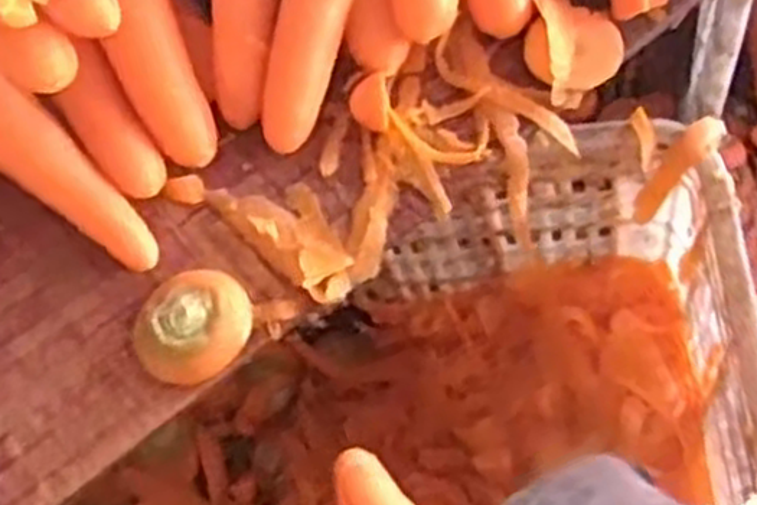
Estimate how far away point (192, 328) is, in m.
0.476
